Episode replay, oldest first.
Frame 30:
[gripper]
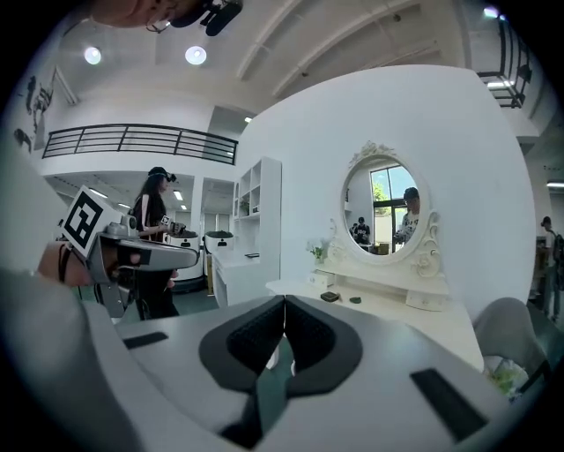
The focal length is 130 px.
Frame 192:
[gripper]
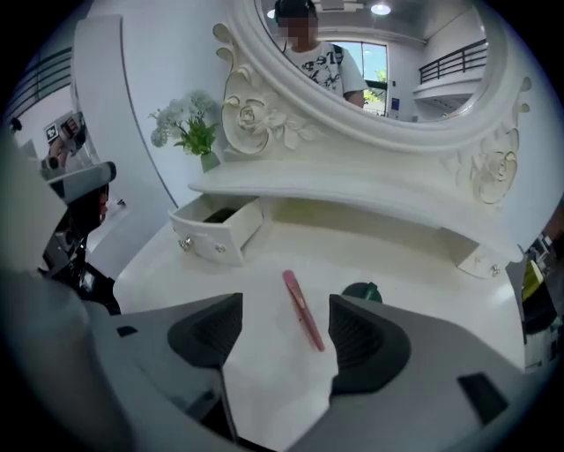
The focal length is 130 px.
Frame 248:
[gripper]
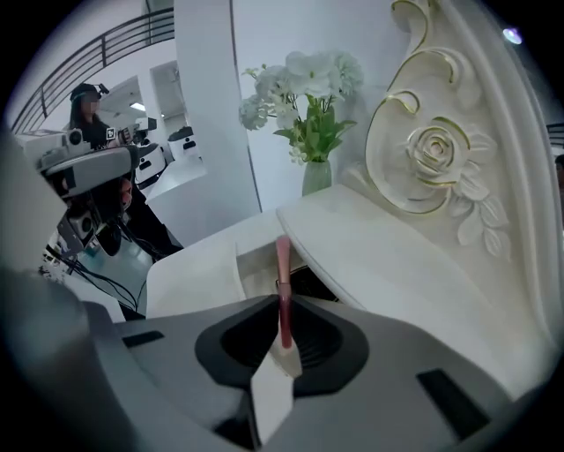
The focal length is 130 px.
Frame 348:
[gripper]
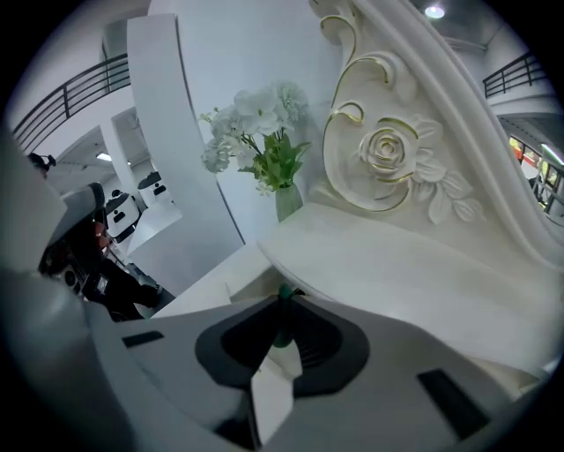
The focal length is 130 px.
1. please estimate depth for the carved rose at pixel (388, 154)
That's 0.3 feet.
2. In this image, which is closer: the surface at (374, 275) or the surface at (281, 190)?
I'd say the surface at (374, 275).
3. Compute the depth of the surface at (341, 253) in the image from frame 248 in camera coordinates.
Somewhere near 0.4 feet.
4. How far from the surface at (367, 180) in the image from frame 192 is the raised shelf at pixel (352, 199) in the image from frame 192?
Around 0.2 feet.
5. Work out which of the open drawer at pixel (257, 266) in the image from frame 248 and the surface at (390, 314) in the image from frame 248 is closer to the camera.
The surface at (390, 314) in the image from frame 248 is the nearer one.
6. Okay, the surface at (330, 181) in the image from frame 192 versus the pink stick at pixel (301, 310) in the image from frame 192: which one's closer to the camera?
Pretty sure it's the pink stick at pixel (301, 310) in the image from frame 192.
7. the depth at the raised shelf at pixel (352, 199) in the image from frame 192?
Roughly 0.5 feet.
